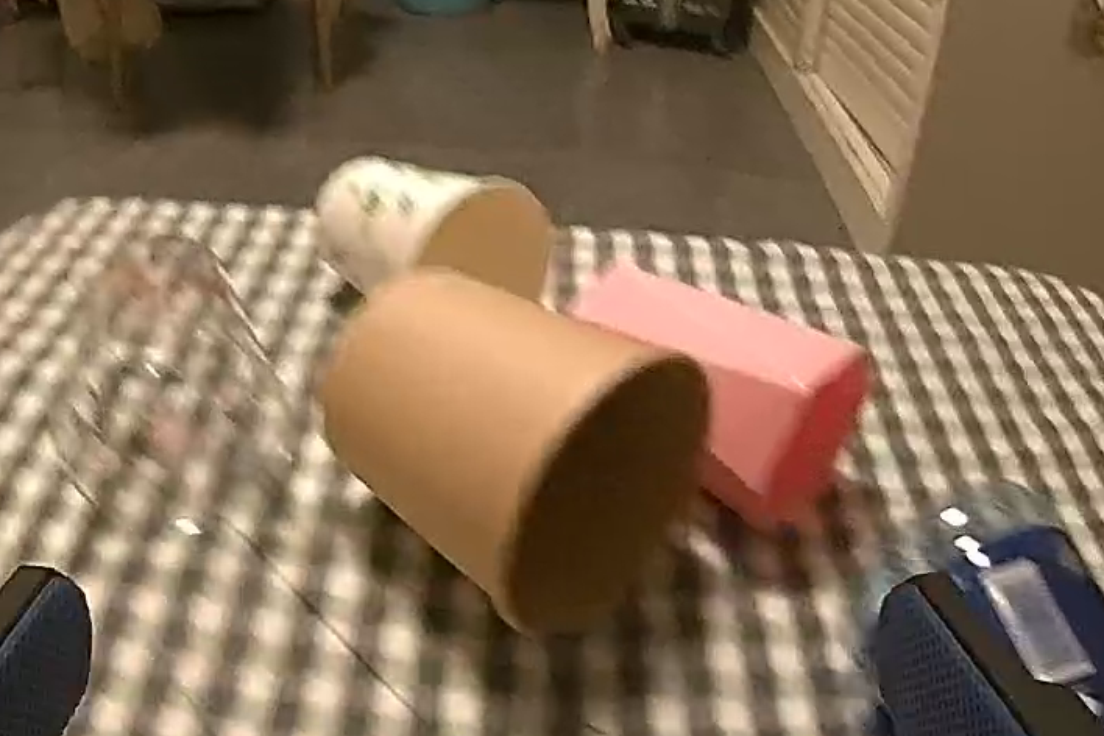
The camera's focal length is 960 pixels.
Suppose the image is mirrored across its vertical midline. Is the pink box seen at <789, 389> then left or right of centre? left
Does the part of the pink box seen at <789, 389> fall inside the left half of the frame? no
